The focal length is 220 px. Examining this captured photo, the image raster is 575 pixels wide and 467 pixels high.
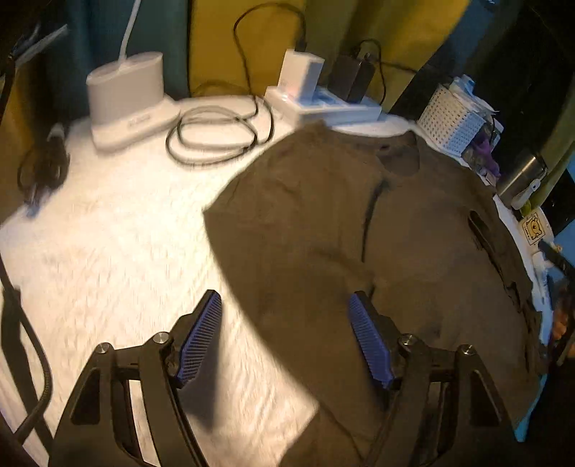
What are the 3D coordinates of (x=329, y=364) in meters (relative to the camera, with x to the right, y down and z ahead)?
(0.023, 0.068, 0.102)

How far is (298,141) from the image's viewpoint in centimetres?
19.7

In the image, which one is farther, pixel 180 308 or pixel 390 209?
pixel 390 209

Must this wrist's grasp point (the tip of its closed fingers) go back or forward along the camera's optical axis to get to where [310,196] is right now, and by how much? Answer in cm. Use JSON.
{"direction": "forward", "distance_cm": 3.0}

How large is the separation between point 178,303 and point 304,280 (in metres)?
0.07

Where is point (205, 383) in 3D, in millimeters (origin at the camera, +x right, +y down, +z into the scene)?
(-42, 76, 90)

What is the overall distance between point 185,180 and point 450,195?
31.0 cm

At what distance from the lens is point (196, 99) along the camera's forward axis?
22.5 cm

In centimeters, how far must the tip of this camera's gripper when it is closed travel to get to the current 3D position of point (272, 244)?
3.1

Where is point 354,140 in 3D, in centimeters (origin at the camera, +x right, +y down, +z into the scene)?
(8.0, -11.4, 23.2)

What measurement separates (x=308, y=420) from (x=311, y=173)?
6.98 inches

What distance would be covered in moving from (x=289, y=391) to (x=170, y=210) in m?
0.14

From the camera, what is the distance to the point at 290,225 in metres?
0.14

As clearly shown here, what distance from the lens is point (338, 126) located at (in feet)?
0.84

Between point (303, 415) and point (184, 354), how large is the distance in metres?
0.08

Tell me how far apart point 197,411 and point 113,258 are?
4.09 inches

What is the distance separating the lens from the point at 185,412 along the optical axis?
3.06 inches

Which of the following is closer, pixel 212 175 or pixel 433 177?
pixel 212 175

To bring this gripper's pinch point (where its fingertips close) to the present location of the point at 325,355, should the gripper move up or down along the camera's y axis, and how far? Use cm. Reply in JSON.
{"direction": "down", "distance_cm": 2.8}

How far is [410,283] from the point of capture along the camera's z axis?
146 millimetres

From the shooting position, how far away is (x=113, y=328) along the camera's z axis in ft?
0.29

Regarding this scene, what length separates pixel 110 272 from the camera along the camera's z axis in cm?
10.3

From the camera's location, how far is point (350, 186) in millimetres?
179

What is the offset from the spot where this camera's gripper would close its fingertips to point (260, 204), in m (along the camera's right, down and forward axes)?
(-0.017, -0.057, 0.016)

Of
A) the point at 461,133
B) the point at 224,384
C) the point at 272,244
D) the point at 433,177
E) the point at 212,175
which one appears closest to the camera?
the point at 224,384

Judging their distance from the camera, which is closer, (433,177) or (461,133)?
(433,177)

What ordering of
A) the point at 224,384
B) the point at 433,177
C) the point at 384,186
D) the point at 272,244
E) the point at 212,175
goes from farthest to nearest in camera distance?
the point at 433,177 → the point at 384,186 → the point at 212,175 → the point at 272,244 → the point at 224,384
